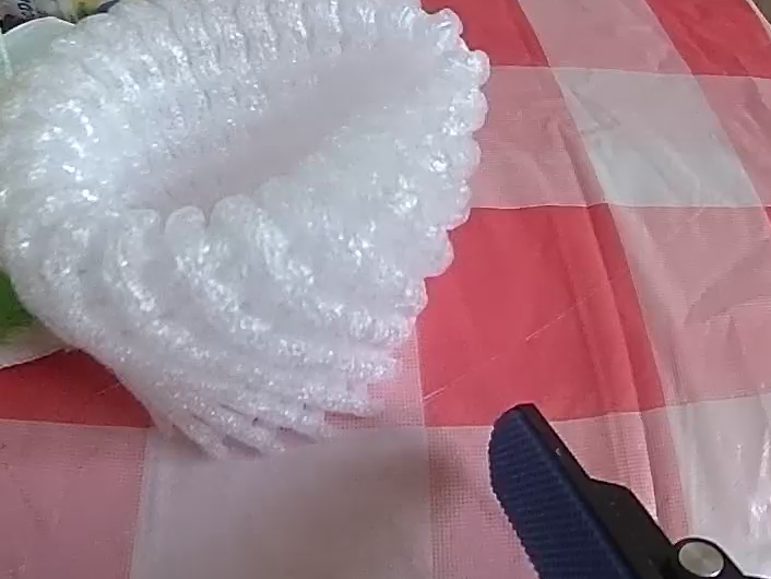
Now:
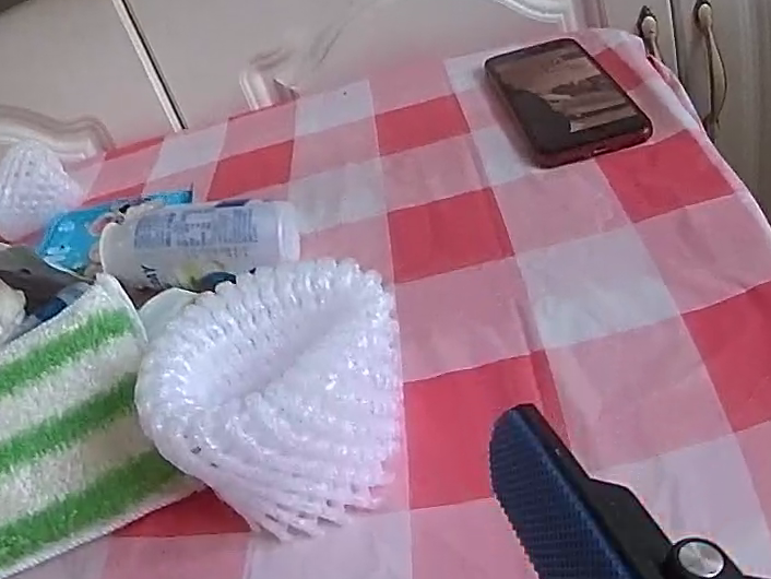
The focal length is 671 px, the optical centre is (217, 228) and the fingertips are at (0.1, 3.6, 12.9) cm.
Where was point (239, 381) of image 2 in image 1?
[171, 168]
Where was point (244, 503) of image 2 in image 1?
[151, 387]
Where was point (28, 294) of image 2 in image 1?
out of view
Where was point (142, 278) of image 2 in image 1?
out of view
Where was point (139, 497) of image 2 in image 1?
out of view
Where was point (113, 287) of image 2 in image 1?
out of view
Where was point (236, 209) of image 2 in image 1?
out of view
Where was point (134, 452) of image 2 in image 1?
out of view
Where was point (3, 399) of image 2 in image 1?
out of view
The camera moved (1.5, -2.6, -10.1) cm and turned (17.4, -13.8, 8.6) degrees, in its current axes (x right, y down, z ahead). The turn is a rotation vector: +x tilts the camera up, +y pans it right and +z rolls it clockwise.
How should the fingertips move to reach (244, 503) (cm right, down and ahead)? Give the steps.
Same point in image 1: (151, 387)
Lens distortion: too large to triangulate
Estimated depth ≈ 19.8 cm
Right of the camera ≈ 0.8 cm
Down from the camera ≈ 8.6 cm
Offset = (right, down, depth) - fingertips = (0.8, 8.6, 19.8) - (0.1, 3.6, 12.9) = (0.7, 5.0, 6.9) cm
If I closed now, would that point be between the fingertips? no
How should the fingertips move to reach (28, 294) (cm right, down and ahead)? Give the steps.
Same point in image 1: out of view, so can't triangulate
Estimated depth ≈ 32.7 cm
Right of the camera ≈ -9.5 cm
Down from the camera ≈ 3.3 cm
Offset = (right, down, depth) - fingertips = (-9.5, 3.3, 32.7) - (0.1, 3.6, 12.9) = (-9.6, -0.3, 19.8) cm
If I closed now, would that point be between the fingertips? no
